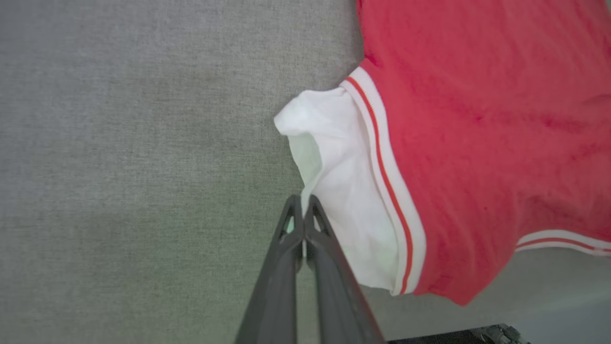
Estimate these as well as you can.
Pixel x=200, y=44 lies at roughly 147mm from the camera.
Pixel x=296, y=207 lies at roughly 91mm from the camera.
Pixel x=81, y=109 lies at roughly 132mm from the camera.
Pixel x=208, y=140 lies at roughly 143mm from the camera.
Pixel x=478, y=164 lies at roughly 167mm from the camera.
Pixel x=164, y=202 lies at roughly 137mm from the camera.
